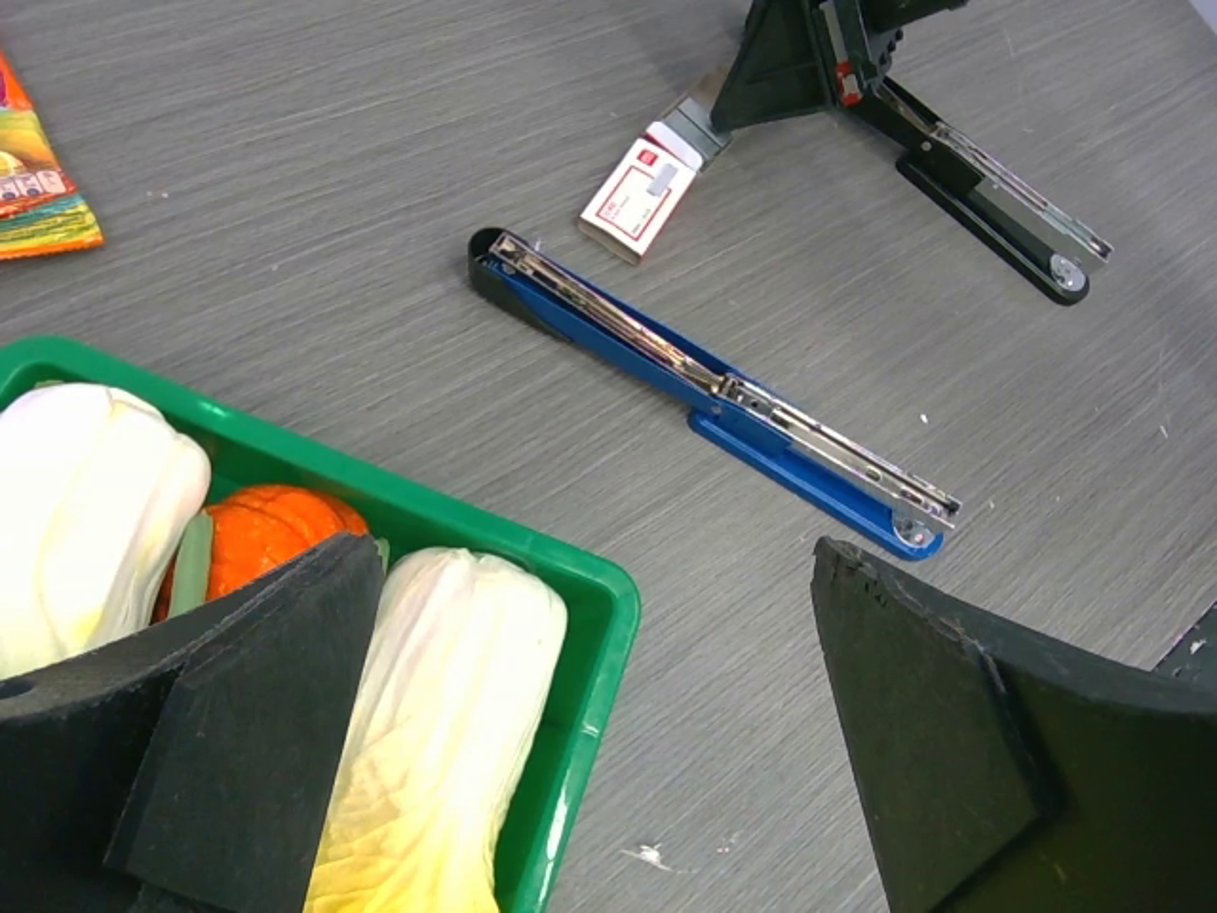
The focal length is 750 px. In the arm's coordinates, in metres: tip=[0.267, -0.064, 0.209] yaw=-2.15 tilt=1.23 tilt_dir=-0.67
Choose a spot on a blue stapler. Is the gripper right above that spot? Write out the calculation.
Blue stapler: pixel (906, 514)
Where the gripper would land: (511, 627)
Offset right in the picture ≈ 0.211 m
Offset up in the picture ≈ 0.070 m
Picture right, in the arm's axes = (cos(yaw), sin(yaw)) = (cos(-2.15), sin(-2.15)) = (-0.547, -0.837)
Picture up, in the arm's axes = (-sin(yaw), cos(yaw)) = (0.837, -0.547)
Move = offset right · picture right + offset up · picture up = 0.211 · (-0.547, -0.837) + 0.070 · (0.837, -0.547) = (-0.057, -0.215) m
Target = tip + move = (0.267, -0.064) + (-0.057, -0.215) = (0.210, -0.279) m
Distance to move = √((-0.057)² + (-0.215)²) = 0.222 m
Lined up (within 0.02 m)? 0.222 ≥ 0.02, so no
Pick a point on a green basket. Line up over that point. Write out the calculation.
Green basket: pixel (251, 451)
Where the gripper would land: (511, 627)
Offset right in the picture ≈ -0.095 m
Offset up in the picture ≈ 0.061 m
Picture right, in the arm's axes = (cos(yaw), sin(yaw)) = (cos(-2.15), sin(-2.15)) = (-0.547, -0.837)
Picture up, in the arm's axes = (-sin(yaw), cos(yaw)) = (0.837, -0.547)
Move = offset right · picture right + offset up · picture up = -0.095 · (-0.547, -0.837) + 0.061 · (0.837, -0.547) = (0.103, 0.046) m
Target = tip + move = (0.267, -0.064) + (0.103, 0.046) = (0.370, -0.018) m
Distance to move = √(0.103² + 0.046²) = 0.113 m
Lined up before moving (within 0.02 m)? 0.113 ≥ 0.02, so no
